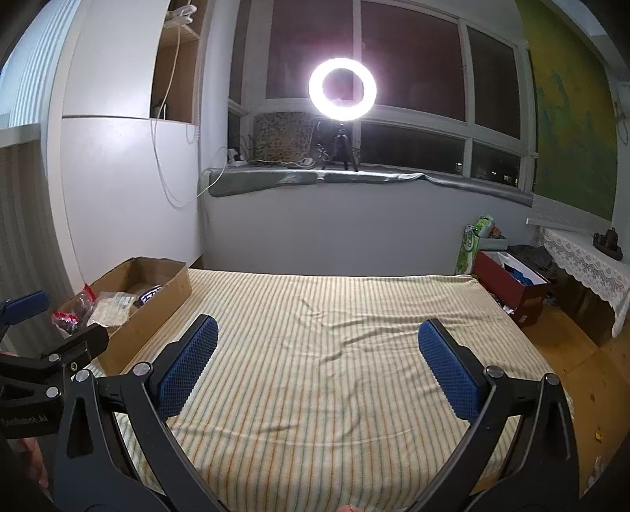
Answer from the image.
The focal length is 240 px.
[INFO] depth to the spot at <133, 188>: 46.0 cm
[INFO] nearer item, the spot at <218, 367> vs the spot at <439, 315>: the spot at <218, 367>
[INFO] the spot at <272, 145> depth (from camera): 137.4 cm
